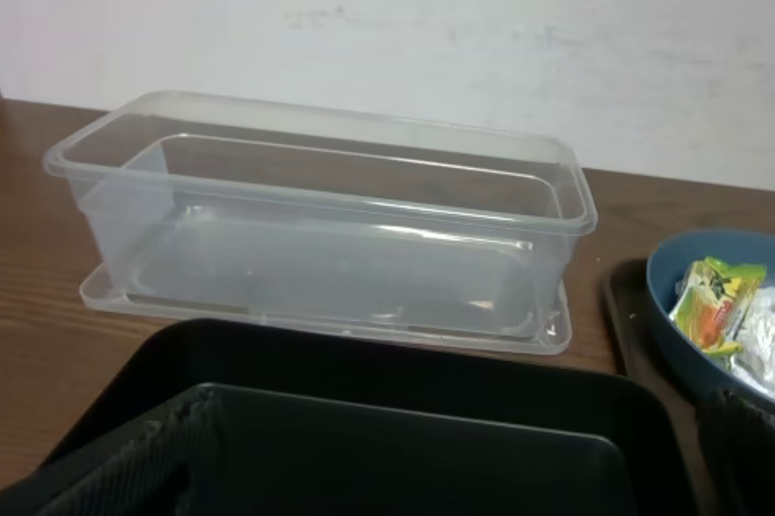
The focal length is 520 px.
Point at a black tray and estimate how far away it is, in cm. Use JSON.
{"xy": [372, 428], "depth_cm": 27.7}
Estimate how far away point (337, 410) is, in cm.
28.5
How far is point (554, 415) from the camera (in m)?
0.29
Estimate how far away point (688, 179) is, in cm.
62.0
